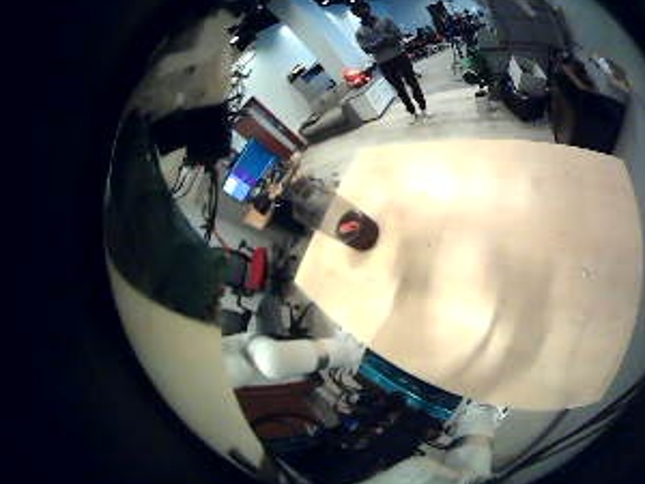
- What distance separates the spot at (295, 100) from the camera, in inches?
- It's roughly 137.0 in from the lens.
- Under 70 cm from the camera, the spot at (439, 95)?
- no
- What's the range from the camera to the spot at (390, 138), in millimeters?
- Close to 1740 mm.
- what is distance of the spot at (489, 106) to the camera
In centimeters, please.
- That's 68.0 cm.
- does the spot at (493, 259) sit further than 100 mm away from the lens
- yes
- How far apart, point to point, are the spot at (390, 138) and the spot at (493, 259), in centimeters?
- 213.4 cm
